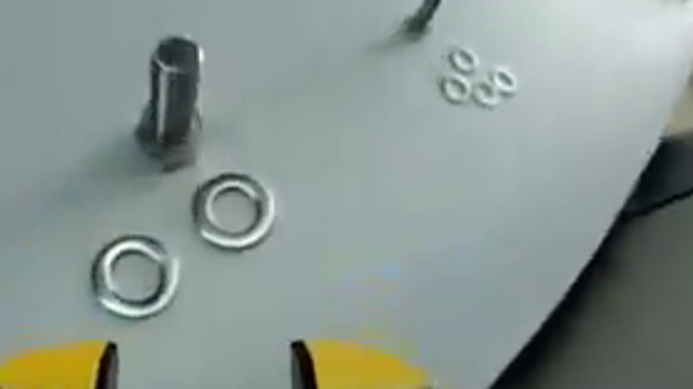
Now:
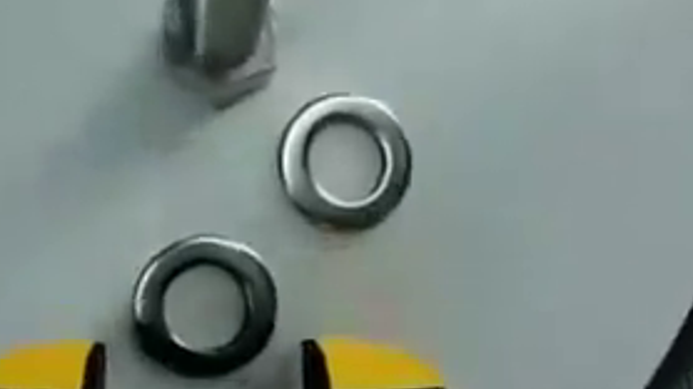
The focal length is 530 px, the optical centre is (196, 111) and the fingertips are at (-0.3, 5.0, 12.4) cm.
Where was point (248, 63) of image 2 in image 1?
[182, 146]
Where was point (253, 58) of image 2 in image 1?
[185, 144]
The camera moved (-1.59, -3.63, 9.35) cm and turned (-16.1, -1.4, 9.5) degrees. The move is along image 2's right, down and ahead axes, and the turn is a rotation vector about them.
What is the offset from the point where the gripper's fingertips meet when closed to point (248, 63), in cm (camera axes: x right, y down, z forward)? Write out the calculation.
Same point in image 1: (182, 146)
Lens distortion: small
Without the rotation = (182, 146) rotated by (16.1, 1.4, -9.5) degrees = (188, -3)
Shift in y = -3 - 63 = -66 px
Pixels from centre = -3 - 111 = -114 px
Depth = (focal length * move down - pixels from centre * move ahead) / shift = (530 * (-3.63) - (-114) * 9.35) / (-66) = (-1923.9 - (-1065.9)) / (-66) = -858 / (-66) = 13.0 cm
Right of the camera = (x - centre x) * depth / focal length = (248 - 196) * 13.0 / 530 = 1.3 cm
Down from the camera = (y - centre y) * depth / focal length = (63 - 111) * 13.0 / 530 = -1.2 cm
Offset = (right, down, depth) - fingertips = (1.3, -1.2, 13.0) - (-0.3, 5.0, 12.4) = (1.6, -6.2, 0.6) cm
Would the fingertips close on that exact spot? no
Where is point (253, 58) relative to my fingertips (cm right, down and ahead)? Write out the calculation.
Same point in image 1: (185, 144)
Lens distortion: small
Without the rotation = (185, 144) rotated by (16.1, 1.4, -9.5) degrees = (191, -6)
Shift in y = -6 - 58 = -64 px
Pixels from centre = -6 - 111 = -117 px
Depth = (focal length * move down - pixels from centre * move ahead) / shift = (530 * (-3.63) - (-117) * 9.35) / (-64) = (-1923.9 - (-1093.95)) / (-64) = -829.95 / (-64) = 13.0 cm
Right of the camera = (x - centre x) * depth / focal length = (253 - 196) * 13.0 / 530 = 1.4 cm
Down from the camera = (y - centre y) * depth / focal length = (58 - 111) * 13.0 / 530 = -1.3 cm
Offset = (right, down, depth) - fingertips = (1.4, -1.3, 13.0) - (-0.3, 5.0, 12.4) = (1.7, -6.3, 0.6) cm
Would the fingertips close on that exact spot? no
